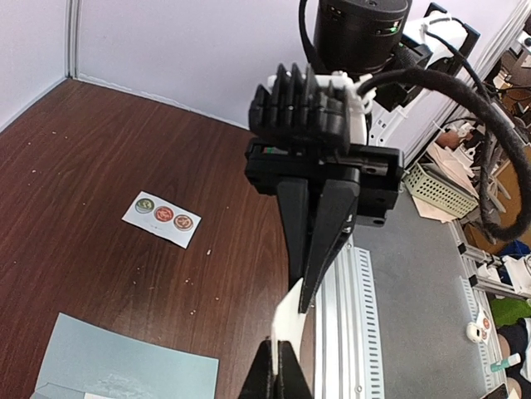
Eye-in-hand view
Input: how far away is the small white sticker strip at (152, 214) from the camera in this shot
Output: Its depth is about 42.1 cm.
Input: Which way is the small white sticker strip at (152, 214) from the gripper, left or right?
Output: I'd say left.
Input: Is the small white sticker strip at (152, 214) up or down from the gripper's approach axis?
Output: It's down in the gripper's frame.
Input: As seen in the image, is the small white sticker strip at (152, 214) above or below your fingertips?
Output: In the image, the small white sticker strip at (152, 214) is above the fingertips.
